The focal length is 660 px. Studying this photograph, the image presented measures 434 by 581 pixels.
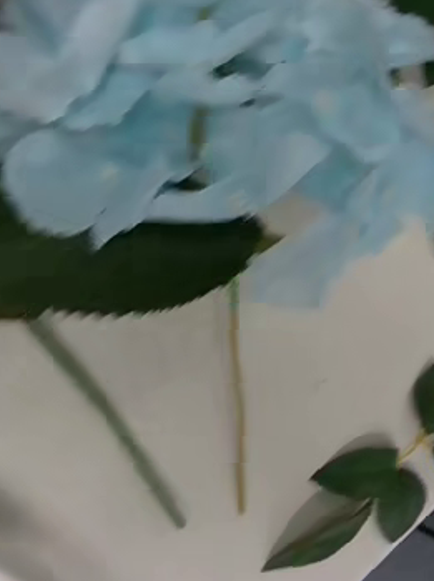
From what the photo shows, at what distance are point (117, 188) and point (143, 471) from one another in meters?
0.19

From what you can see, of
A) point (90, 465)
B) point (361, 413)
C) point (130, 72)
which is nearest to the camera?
point (130, 72)

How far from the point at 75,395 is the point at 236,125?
0.531 ft

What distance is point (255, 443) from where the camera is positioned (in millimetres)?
355

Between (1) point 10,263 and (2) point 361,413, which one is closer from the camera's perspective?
(1) point 10,263

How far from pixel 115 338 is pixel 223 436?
87 millimetres

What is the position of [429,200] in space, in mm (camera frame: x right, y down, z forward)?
(74, -31, 230)

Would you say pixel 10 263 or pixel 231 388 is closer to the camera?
pixel 10 263

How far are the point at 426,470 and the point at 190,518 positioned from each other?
0.16 metres

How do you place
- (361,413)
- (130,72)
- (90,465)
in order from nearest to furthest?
1. (130,72)
2. (90,465)
3. (361,413)

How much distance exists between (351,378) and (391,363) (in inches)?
1.09

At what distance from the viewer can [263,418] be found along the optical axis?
13.83 inches

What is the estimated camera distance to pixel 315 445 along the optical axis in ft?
1.23

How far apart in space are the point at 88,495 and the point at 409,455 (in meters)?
0.20

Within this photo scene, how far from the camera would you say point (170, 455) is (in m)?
0.33

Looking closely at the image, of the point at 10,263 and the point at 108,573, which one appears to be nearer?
the point at 10,263

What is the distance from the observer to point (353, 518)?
1.320ft

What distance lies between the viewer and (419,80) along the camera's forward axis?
322 millimetres

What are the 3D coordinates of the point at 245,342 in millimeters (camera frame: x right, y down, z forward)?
(14, 26, 329)

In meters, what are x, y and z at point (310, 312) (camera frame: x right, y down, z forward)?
(0.048, 0.011, 0.341)

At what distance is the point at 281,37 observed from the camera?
0.19 metres

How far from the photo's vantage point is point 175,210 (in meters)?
0.19

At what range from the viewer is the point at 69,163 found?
0.18 metres
